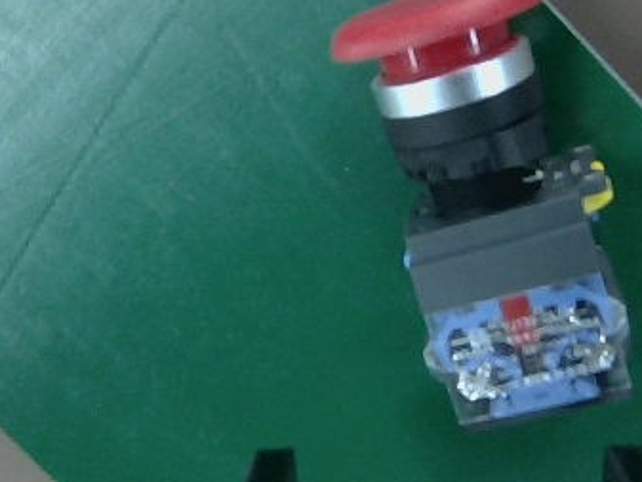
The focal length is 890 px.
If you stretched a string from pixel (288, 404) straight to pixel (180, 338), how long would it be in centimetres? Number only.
2.8
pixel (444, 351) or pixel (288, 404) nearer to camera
pixel (444, 351)
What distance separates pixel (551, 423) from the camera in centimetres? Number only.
19.0
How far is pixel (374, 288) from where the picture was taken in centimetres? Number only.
18.9
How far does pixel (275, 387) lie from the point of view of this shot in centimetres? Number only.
19.6
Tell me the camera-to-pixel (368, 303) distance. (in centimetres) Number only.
19.0
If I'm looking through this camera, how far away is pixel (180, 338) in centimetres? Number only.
19.7
